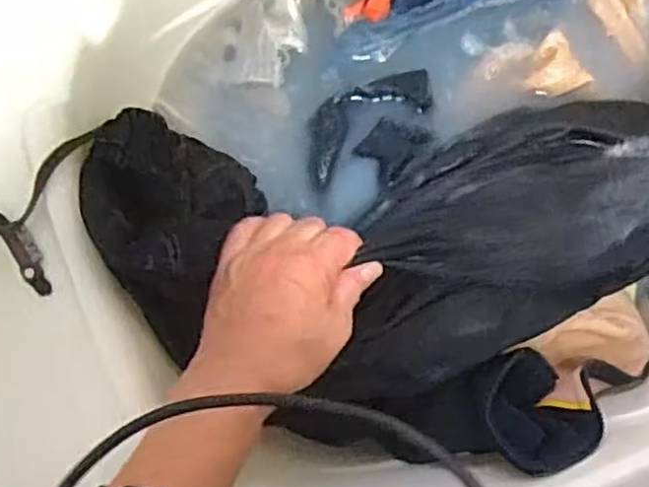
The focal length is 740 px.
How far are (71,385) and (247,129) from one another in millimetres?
238

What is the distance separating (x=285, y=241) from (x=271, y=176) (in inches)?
5.14

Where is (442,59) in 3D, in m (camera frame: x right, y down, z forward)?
(0.096, -0.149, 0.594)

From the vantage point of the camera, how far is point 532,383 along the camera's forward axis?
53.1cm

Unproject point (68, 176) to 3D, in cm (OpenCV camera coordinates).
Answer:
(-14.8, -3.9, 45.1)

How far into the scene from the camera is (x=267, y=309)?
429 mm

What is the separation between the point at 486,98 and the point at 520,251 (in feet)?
0.478

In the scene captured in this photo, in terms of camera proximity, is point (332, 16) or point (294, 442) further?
point (332, 16)

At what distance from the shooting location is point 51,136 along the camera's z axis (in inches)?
17.79

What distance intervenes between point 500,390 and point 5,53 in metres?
0.383

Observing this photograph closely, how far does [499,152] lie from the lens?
0.571 metres

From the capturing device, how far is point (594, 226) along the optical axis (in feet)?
1.740

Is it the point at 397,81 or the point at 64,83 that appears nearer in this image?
the point at 64,83

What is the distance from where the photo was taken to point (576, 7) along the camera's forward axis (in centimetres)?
60.9

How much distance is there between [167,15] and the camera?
21.14 inches

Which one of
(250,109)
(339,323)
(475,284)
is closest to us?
(339,323)

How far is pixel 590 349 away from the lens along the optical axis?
0.547 metres

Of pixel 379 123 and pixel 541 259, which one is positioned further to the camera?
pixel 379 123

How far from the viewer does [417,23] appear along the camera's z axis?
58.9cm

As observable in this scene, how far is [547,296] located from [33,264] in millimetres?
342

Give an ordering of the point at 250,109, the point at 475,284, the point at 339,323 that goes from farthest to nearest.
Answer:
the point at 250,109 → the point at 475,284 → the point at 339,323

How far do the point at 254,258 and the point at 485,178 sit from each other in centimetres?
20.2

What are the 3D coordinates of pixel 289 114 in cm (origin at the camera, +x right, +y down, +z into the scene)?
(-2.7, -10.1, 58.8)
